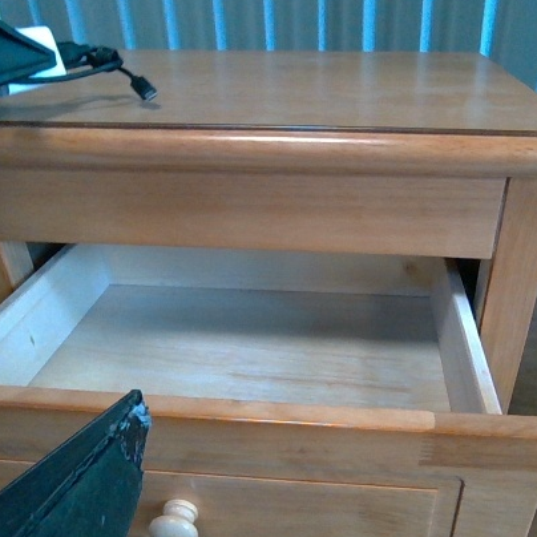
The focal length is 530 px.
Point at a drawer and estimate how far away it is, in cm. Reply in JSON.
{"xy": [344, 451], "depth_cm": 25.0}
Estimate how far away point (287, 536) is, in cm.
28.8
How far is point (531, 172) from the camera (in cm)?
33.0
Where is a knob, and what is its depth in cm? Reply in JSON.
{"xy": [173, 531], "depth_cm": 26.6}
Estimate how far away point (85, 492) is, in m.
0.08
